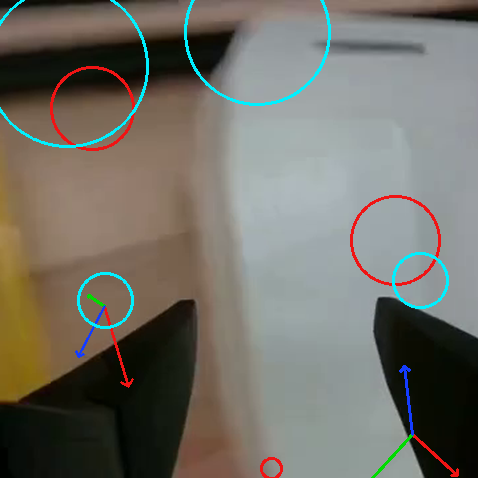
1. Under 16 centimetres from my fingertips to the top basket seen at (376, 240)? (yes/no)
no
